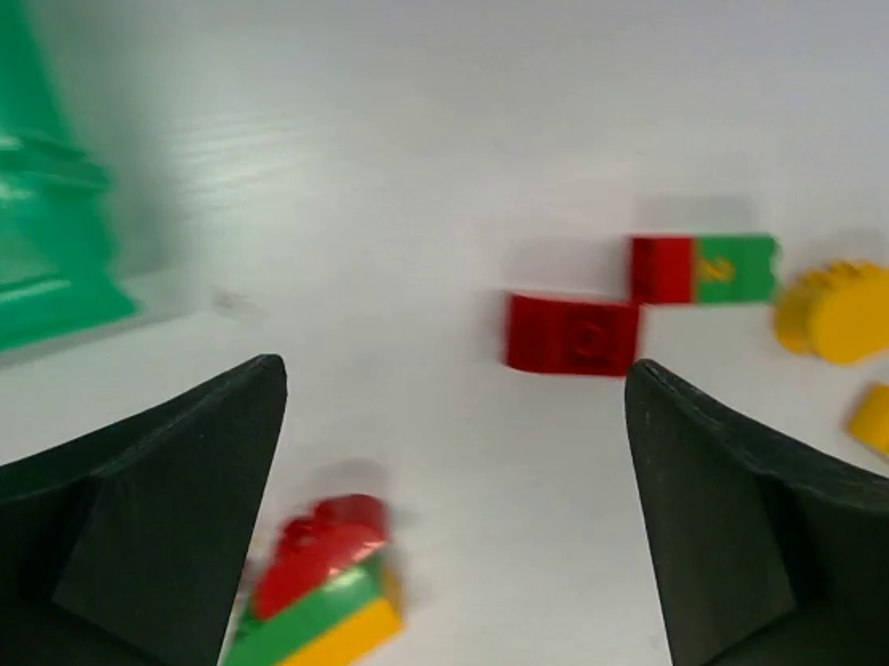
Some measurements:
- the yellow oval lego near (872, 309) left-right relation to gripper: right
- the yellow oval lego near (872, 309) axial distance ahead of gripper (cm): 10.0
